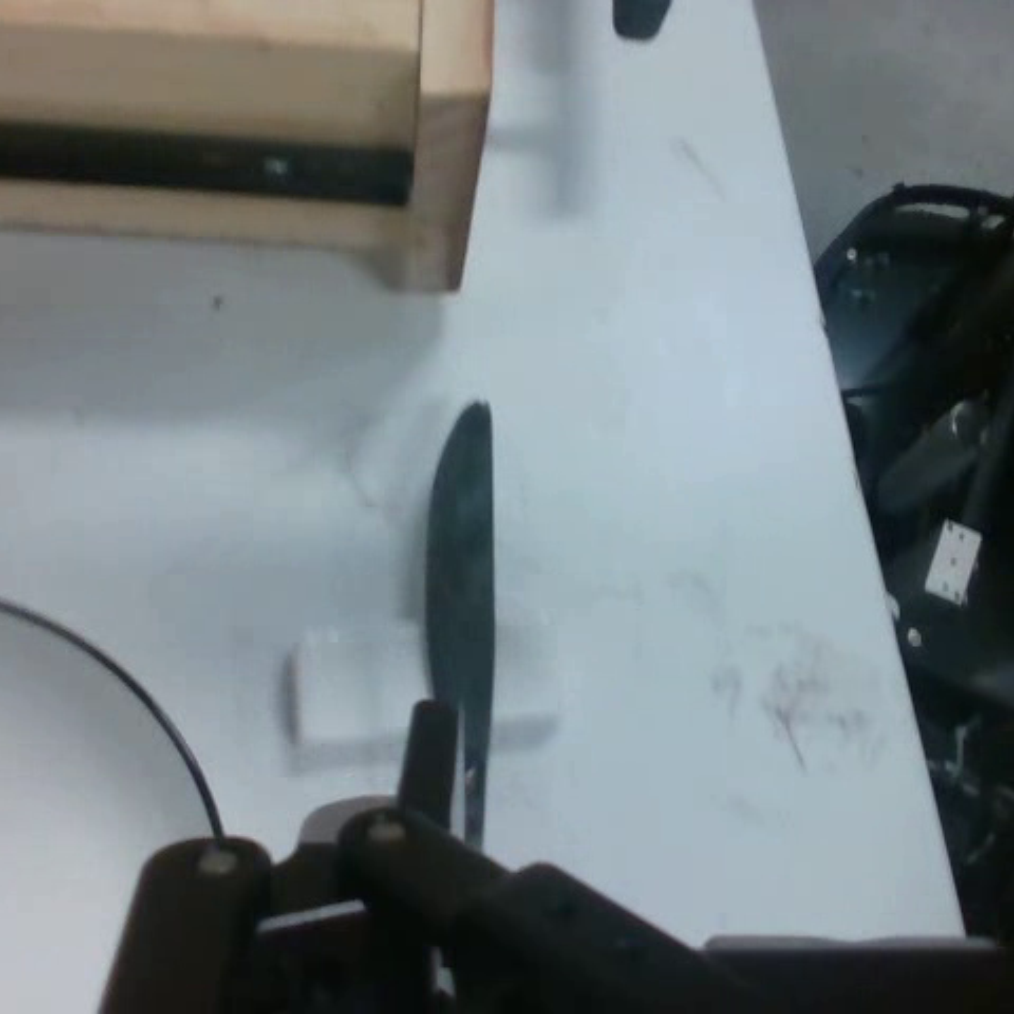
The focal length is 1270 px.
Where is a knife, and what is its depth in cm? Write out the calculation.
Location: (461, 539)
Endpoints: (425, 625), (495, 625)
Apparent span = 495 - 425 = 70 px
Actual span ≈ 1.8 cm
Depth = focal length · actual span / apparent span = 1270 · 1.8 / 70 = 32.7 cm
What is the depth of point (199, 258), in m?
0.385
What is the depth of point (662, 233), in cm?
40.3
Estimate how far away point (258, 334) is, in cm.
37.8
